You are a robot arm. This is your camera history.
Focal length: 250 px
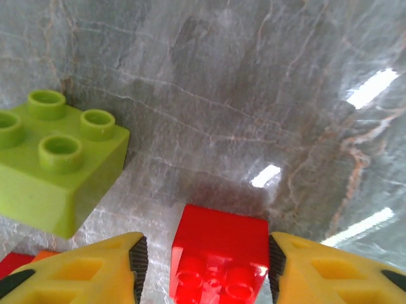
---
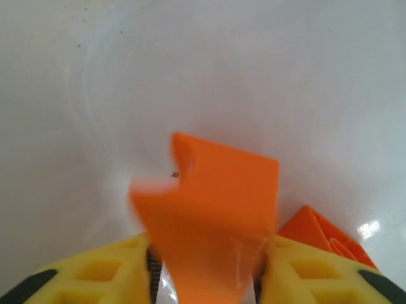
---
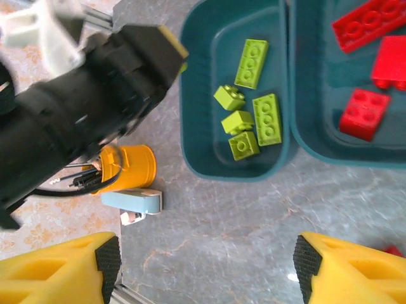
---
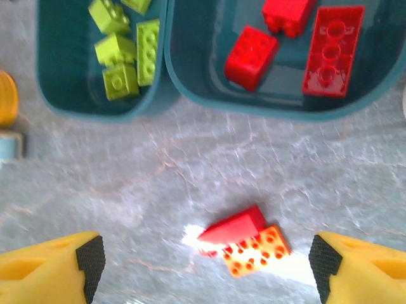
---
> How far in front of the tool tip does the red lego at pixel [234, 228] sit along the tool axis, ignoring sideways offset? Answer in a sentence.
Moving straight along its axis, the tool tip reaches the level of the red lego at pixel [234, 228] after 3.9 inches.
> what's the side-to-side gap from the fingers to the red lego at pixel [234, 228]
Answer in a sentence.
For the fingers to line up with the red lego at pixel [234, 228], the hand should shift 1.0 inches right.
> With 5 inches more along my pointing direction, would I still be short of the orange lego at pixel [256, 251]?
no
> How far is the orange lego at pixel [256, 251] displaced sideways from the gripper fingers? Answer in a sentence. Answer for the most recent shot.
In the left-right direction, the orange lego at pixel [256, 251] is displaced from the claw by 1.9 inches right.
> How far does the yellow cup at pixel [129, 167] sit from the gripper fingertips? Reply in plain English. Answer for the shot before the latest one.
Distance from the fingertips to the yellow cup at pixel [129, 167]: 15.7 inches.
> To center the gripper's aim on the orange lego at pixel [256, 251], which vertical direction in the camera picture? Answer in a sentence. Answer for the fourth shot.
Pointing the TCP at the orange lego at pixel [256, 251] means moving it in the image down.
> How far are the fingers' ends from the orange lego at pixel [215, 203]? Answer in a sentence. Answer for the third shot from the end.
From the fingertips, the distance to the orange lego at pixel [215, 203] comes to 1.3 inches.
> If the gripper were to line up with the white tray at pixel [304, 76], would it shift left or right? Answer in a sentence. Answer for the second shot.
Relative to the gripper, the white tray at pixel [304, 76] is on the right.
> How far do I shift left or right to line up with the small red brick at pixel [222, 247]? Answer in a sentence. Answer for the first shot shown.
The side offset from the fingertips to the small red brick at pixel [222, 247] works out to 0.2 inches right.
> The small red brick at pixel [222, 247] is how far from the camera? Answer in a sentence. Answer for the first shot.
The small red brick at pixel [222, 247] has a depth from the camera of 3.1 inches.
